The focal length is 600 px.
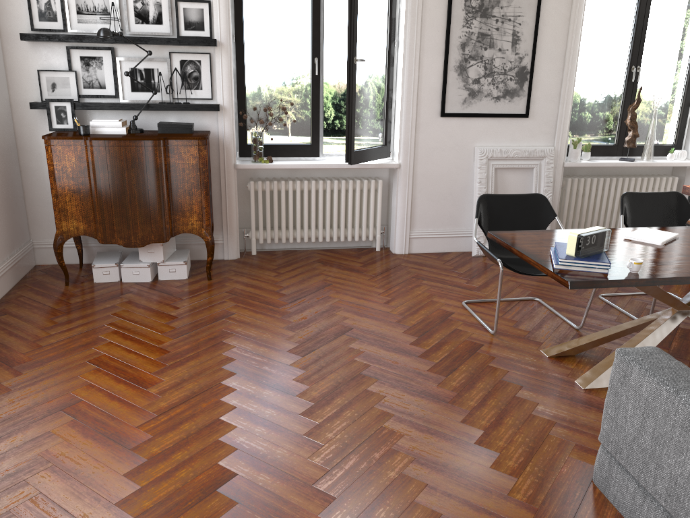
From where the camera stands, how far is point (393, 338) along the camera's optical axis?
13.3ft

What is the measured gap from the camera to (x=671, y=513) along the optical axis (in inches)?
85.0

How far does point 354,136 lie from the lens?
5.29m

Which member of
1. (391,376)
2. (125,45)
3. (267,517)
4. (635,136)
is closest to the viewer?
(267,517)

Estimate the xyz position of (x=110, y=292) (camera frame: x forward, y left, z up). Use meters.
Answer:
(4.79, 1.88, -0.16)

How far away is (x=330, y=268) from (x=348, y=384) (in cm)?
219

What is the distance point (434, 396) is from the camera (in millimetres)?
3327

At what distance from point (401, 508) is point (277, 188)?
386 cm

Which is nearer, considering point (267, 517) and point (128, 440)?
point (267, 517)

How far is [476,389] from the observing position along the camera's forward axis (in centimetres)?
341

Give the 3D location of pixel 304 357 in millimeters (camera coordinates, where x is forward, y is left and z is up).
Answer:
(3746, 251, -537)

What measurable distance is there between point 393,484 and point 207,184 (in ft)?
10.2

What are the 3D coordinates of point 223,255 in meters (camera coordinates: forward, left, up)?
(5.69, 1.16, 0.15)

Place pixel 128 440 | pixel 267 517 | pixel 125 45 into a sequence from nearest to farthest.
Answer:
pixel 267 517, pixel 128 440, pixel 125 45

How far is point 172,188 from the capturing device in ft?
15.8

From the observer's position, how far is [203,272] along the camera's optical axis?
5302 mm

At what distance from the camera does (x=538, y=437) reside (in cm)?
296

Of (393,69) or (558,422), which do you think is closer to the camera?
(558,422)

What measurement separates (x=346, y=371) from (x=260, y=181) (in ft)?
8.74

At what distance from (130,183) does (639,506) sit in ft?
13.2

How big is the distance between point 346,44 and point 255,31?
336 cm

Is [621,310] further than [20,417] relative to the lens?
Yes

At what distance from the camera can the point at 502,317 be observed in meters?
4.45
